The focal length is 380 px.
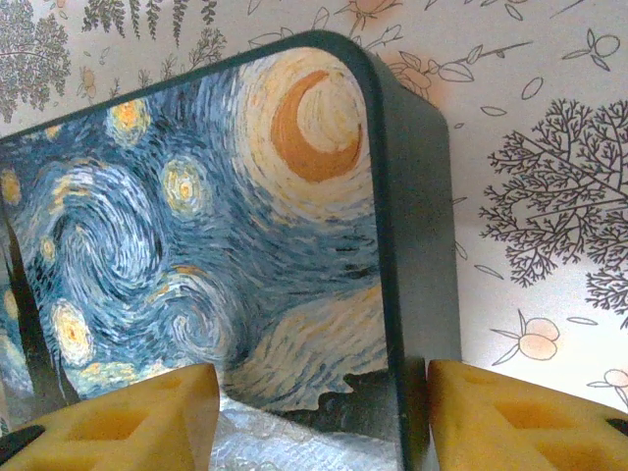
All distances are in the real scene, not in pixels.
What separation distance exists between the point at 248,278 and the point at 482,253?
0.280 ft

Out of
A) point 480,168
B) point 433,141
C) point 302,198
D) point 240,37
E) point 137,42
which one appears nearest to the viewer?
point 302,198

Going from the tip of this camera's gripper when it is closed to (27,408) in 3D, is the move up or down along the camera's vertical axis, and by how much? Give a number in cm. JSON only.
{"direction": "down", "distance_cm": 3.4}

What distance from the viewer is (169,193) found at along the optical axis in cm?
9.6

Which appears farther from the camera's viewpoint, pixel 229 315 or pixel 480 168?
pixel 480 168

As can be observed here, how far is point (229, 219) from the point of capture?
8.8 centimetres

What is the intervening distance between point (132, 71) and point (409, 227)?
19.6 cm

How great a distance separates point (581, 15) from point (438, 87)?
43mm

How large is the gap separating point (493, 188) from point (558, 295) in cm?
4.0

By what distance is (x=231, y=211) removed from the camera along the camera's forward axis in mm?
87

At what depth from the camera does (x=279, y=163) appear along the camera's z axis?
3.11 inches

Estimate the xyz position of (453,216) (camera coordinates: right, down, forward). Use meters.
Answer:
(0.048, -0.007, 0.135)

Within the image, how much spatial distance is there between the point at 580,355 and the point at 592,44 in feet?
0.310

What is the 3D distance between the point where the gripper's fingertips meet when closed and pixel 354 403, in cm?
1.6

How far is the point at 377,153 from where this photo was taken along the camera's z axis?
6.9 centimetres

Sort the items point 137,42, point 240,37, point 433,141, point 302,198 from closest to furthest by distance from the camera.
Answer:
point 302,198
point 433,141
point 240,37
point 137,42

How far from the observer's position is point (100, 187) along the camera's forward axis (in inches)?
4.23

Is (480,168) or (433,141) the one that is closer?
(433,141)

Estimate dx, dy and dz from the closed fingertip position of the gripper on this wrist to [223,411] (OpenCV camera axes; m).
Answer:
(-0.025, 0.010, 0.005)

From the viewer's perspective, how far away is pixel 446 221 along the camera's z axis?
0.122 meters

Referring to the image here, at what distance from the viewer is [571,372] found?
0.124m

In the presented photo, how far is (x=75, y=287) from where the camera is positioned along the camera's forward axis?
0.122m

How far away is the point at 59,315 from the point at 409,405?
0.392 feet

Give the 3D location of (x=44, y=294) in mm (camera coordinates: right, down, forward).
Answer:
(-95, 21, 132)

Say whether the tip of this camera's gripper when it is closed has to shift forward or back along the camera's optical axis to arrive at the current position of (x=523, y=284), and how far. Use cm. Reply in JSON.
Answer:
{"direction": "forward", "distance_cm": 3.4}

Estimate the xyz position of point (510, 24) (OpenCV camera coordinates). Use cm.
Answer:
(6.1, -6.6, 11.8)

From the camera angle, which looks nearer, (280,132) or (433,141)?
(280,132)
